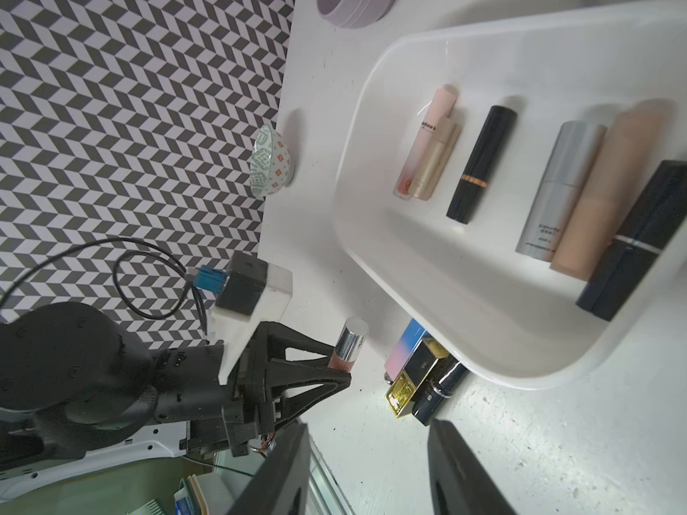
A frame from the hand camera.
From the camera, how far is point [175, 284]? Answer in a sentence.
The distance between the lens and point [175, 284] is 65.0 cm.
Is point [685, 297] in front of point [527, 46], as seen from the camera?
Yes.
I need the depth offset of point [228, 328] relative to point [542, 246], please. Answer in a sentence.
The extra depth of point [228, 328] over point [542, 246] is 3.1 cm.
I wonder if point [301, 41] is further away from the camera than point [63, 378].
Yes.
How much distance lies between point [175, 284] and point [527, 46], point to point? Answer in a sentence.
A straight line from point [175, 284] to point [527, 46] would be 70.4 cm long.
